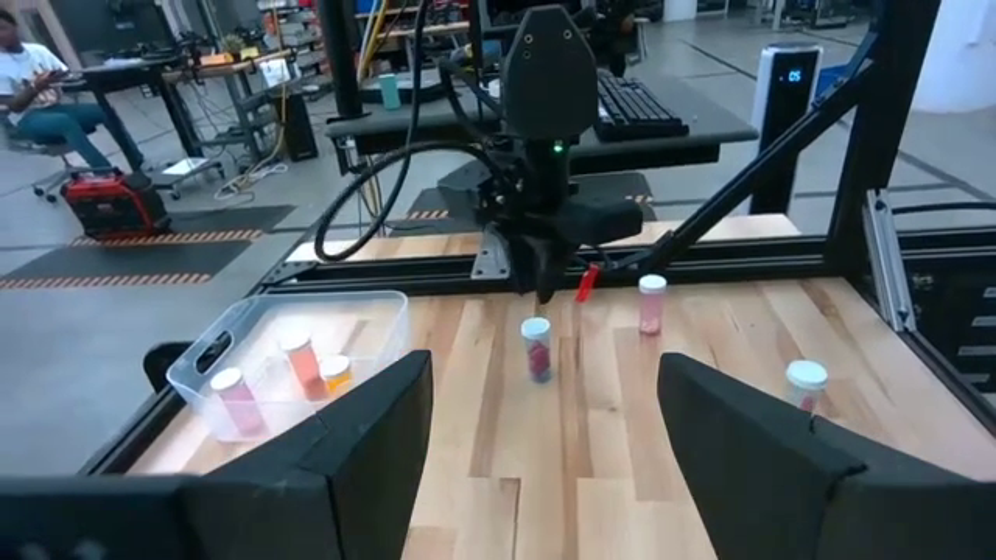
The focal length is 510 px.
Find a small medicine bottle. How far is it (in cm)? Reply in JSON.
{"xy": [651, 282], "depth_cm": 51.4}
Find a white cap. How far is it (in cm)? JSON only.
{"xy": [806, 374], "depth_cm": 37.8}
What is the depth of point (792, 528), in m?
0.065
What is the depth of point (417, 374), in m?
0.093
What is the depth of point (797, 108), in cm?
148.5
